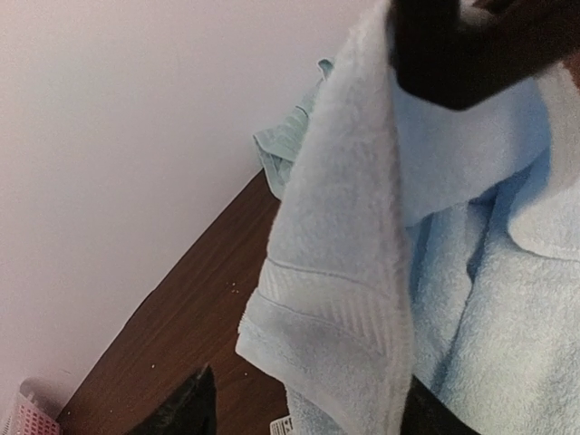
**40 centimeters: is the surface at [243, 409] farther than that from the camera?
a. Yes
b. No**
b.

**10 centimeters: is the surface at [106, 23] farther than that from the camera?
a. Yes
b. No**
a.

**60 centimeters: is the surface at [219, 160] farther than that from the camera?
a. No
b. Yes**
a.

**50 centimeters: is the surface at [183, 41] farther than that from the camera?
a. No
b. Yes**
a.

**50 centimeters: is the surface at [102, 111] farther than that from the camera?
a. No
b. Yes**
a.

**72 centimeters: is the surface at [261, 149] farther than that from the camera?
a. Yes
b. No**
b.

